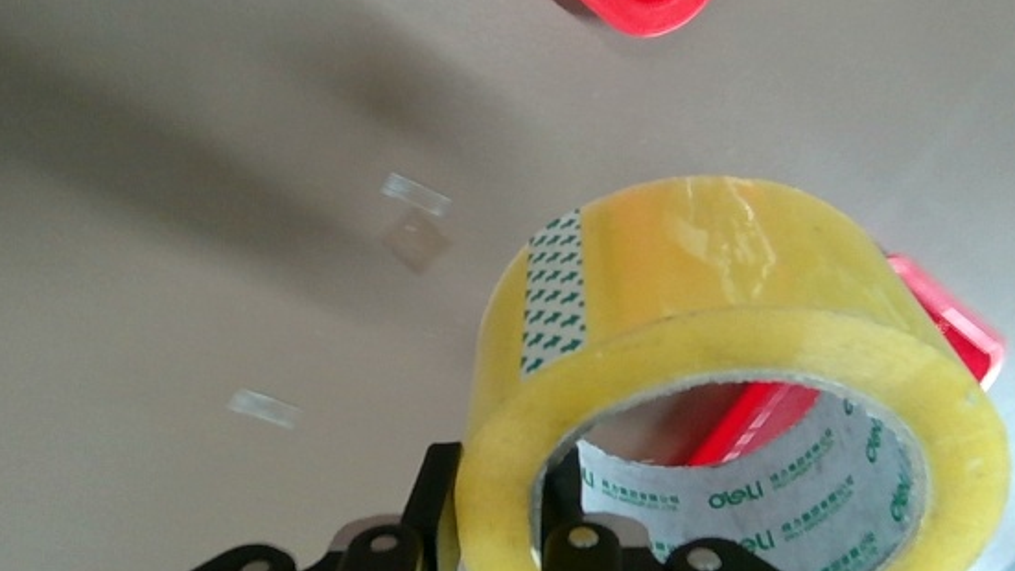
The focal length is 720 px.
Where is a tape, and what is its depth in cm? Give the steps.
Pixel: (678, 284)
Opposite edges: (472, 402), (990, 405)
Apparent span = sqrt((990 - 472)**2 + (405 - 402)**2) = 518 px
Physical span ~ 9.3 cm
Distance = focal length * physical span / apparent span = 720 * 9.3 / 518 = 12.9 cm
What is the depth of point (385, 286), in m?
0.353
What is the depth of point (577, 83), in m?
0.348
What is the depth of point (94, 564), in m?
0.354
